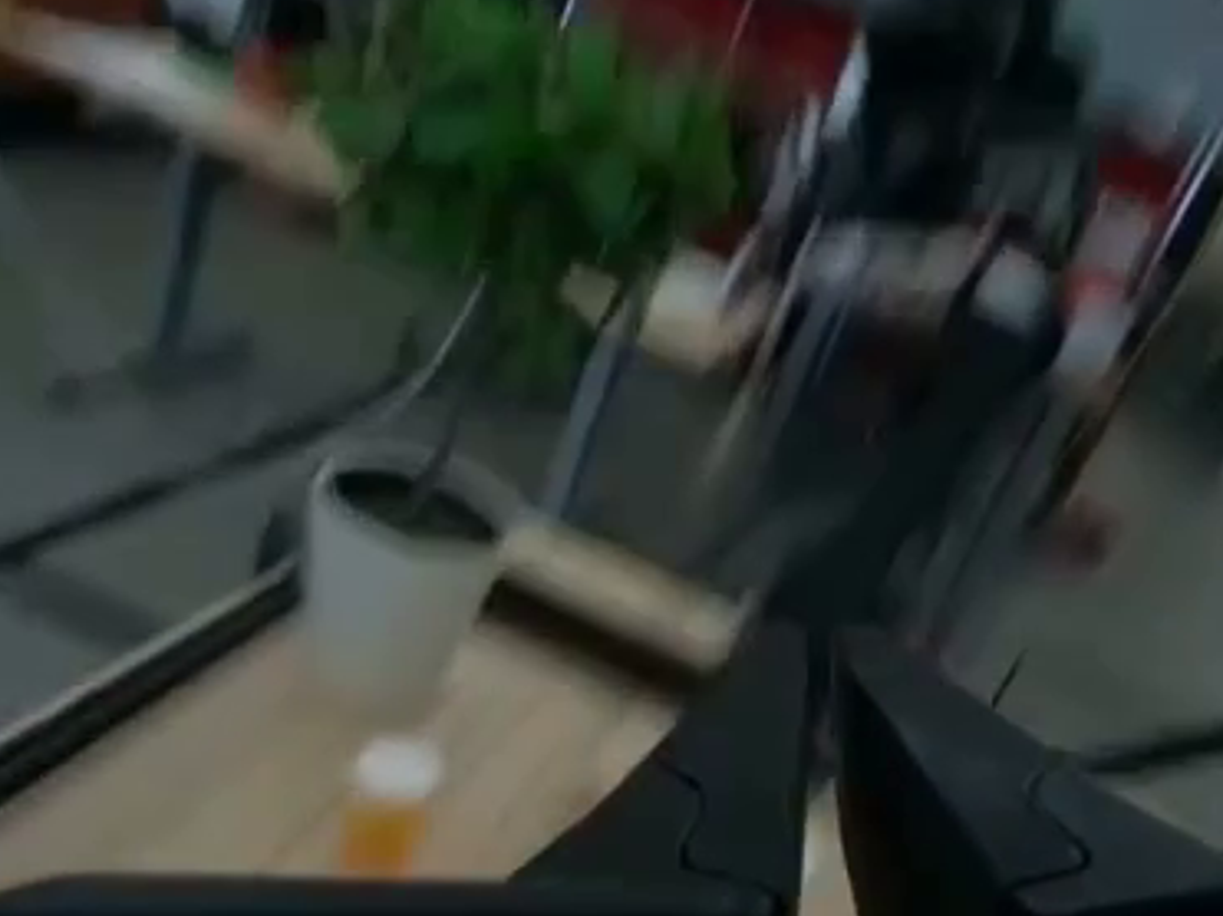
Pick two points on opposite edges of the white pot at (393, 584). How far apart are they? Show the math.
Actual size ≈ 11.4 cm
Edges: (306, 553), (475, 610)
Size in pixels = √((475 - 306)² + (610 - 553)²) = 178 px
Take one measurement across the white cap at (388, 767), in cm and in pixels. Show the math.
Actual size ≈ 4.5 cm
Edges: (354, 765), (439, 772)
Size in pixels = √((439 - 354)² + (772 - 765)²) = 85 px
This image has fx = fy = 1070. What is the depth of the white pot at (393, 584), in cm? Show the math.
Distance from the camera = focal length · actual size / size in pixels = 1070 · 11.4 / 178 = 68.5 cm
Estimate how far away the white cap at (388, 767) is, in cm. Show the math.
Distance from the camera = focal length · actual size / size in pixels = 1070 · 4.5 / 85 = 56.6 cm
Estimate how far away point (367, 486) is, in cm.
70.3
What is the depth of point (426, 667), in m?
0.720
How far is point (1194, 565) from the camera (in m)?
4.286
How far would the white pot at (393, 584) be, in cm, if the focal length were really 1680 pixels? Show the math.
Distance from the camera = focal length · actual size / size in pixels = 1680 · 11.4 / 178 = 107.6 cm
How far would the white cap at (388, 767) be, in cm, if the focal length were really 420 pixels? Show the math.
Distance from the camera = focal length · actual size / size in pixels = 420 · 4.5 / 85 = 22.2 cm
